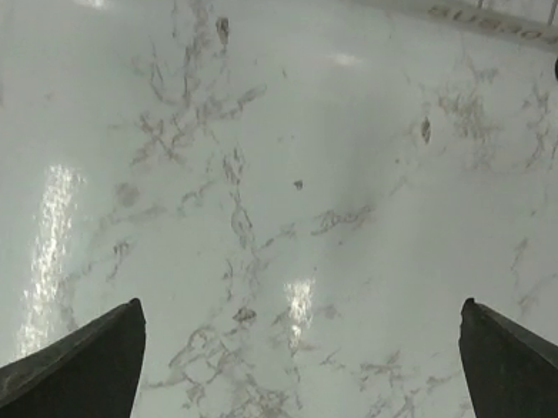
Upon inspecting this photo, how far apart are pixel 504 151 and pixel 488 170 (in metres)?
0.014

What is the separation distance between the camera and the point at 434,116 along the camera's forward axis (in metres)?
0.324

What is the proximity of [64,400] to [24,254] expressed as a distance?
0.241 meters

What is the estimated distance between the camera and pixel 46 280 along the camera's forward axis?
0.319 meters

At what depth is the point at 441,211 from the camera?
0.326 meters

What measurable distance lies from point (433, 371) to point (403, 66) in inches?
7.18

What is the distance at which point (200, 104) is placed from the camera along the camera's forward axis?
0.318 meters

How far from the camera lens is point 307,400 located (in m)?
0.328

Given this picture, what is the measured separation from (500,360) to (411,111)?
228 millimetres

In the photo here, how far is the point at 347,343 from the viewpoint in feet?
1.075

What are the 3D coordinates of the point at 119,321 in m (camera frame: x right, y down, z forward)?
(-0.037, 0.026, 0.130)

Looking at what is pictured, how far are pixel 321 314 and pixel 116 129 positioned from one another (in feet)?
0.516

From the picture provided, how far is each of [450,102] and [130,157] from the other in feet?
0.609

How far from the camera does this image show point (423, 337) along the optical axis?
1.081ft

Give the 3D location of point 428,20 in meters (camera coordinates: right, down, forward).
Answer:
(0.086, -0.108, 0.321)

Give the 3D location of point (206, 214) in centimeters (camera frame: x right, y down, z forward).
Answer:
(-4.1, 0.4, 32.1)

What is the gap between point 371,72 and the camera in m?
0.321

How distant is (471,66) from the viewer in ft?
1.060
